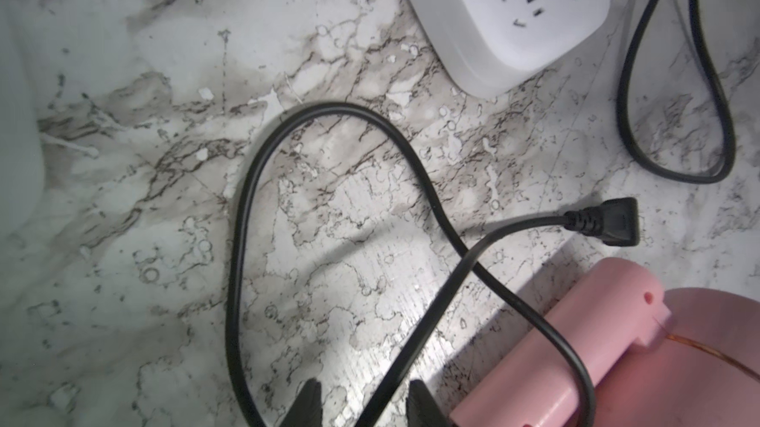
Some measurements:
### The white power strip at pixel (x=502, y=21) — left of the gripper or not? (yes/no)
no

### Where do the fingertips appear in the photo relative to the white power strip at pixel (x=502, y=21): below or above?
below

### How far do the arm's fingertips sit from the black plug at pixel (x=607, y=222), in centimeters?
16.7 cm

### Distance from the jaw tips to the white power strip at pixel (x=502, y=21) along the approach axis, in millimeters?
88 mm

